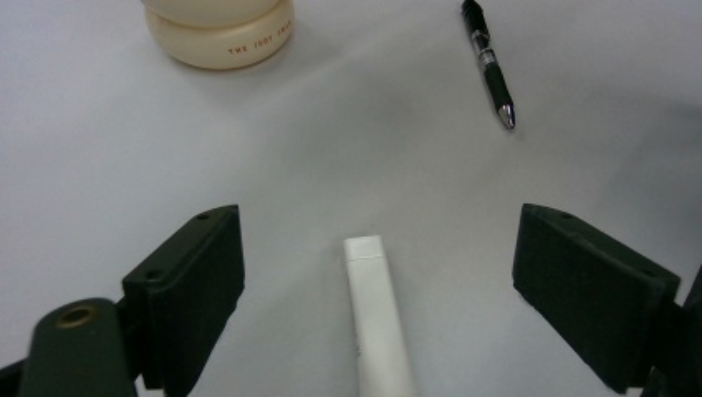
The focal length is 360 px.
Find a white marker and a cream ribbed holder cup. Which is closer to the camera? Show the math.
White marker: at (386, 379), depth ~ 14.0 cm
Cream ribbed holder cup: at (216, 33), depth ~ 22.8 cm
Comparison: 14.0 < 22.8
Closer: white marker
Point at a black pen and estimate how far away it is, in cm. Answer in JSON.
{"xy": [474, 20], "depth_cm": 29.6}
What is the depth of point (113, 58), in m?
0.258
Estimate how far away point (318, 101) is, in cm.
24.8
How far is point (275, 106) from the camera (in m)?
0.243
